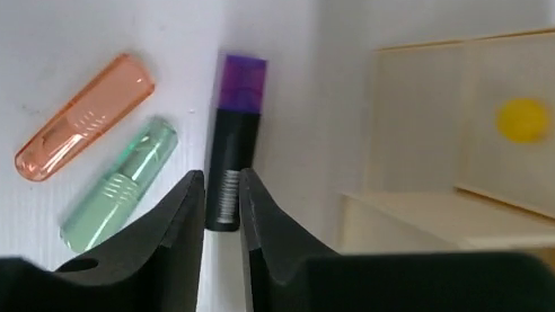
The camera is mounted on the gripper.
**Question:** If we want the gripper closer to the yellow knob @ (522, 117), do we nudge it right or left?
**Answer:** right

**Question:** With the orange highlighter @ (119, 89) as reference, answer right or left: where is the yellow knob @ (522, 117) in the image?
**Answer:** right

